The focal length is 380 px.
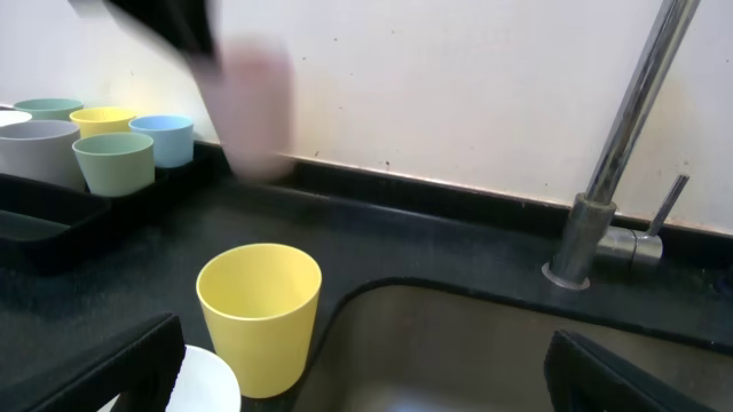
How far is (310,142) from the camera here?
20.52 inches

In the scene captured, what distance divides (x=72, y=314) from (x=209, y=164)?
0.913 feet

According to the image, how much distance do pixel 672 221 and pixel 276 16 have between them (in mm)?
553

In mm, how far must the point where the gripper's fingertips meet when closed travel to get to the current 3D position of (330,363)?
221

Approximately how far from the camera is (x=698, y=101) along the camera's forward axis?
0.408m

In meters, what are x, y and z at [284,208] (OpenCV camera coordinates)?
(-0.102, -0.001, 0.480)

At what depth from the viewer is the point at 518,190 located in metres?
0.487

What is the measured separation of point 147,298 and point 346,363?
179 millimetres

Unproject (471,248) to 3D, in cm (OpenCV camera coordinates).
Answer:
(12.4, 4.6, 43.5)

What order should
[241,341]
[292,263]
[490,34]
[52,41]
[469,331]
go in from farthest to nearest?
[52,41]
[490,34]
[469,331]
[292,263]
[241,341]

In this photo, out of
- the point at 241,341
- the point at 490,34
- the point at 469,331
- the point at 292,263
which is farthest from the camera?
the point at 490,34

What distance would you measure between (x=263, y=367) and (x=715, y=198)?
537 millimetres

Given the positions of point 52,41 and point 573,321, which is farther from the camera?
point 52,41

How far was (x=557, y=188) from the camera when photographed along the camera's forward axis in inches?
18.71

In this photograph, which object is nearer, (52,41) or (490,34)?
(490,34)

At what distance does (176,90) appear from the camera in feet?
1.746

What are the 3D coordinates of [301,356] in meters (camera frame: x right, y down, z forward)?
(-0.042, 0.098, 0.249)

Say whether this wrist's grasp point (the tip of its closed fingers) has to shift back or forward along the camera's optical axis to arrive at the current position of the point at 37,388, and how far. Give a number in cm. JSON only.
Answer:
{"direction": "back", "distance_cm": 3.5}

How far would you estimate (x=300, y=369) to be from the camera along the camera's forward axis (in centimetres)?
25.5

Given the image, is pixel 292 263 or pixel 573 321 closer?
pixel 292 263

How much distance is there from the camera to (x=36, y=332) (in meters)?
0.279

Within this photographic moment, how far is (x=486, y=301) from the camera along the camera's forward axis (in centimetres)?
36.8

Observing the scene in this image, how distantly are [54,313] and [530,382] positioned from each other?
38.5 centimetres

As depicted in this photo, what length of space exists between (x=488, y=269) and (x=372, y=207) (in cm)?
17.3

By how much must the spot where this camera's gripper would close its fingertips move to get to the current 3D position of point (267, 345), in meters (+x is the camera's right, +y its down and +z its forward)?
(-0.057, 0.045, 0.122)

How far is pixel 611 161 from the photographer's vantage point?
0.345m

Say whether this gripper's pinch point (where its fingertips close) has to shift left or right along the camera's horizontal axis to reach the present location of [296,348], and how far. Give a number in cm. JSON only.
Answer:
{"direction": "left", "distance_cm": 4.4}
